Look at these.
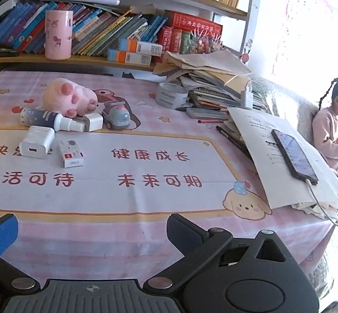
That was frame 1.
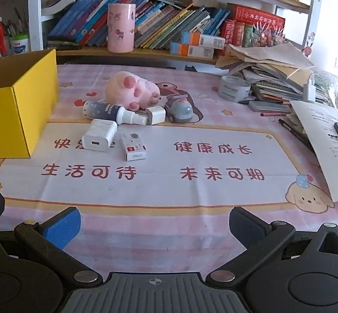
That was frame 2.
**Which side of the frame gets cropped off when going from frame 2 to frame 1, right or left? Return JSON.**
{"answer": "left"}

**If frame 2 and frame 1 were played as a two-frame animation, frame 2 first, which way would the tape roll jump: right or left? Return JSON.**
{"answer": "left"}

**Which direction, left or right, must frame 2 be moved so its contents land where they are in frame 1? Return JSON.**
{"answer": "left"}

